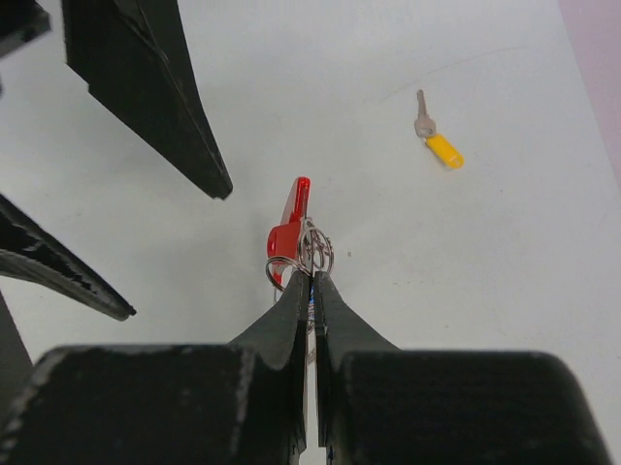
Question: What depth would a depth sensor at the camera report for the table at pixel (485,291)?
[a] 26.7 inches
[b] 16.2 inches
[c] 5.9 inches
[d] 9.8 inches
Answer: b

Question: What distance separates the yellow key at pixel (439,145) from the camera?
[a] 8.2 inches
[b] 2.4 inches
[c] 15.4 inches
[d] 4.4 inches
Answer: c

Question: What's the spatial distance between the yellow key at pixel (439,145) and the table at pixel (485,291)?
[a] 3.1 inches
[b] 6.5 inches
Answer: b

